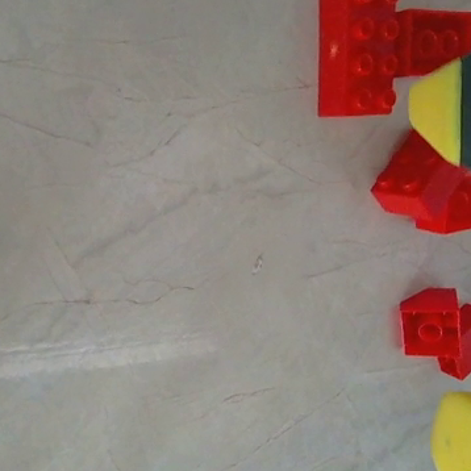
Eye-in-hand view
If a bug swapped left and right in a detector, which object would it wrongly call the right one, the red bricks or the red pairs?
the red bricks

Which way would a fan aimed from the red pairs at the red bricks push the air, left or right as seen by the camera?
left

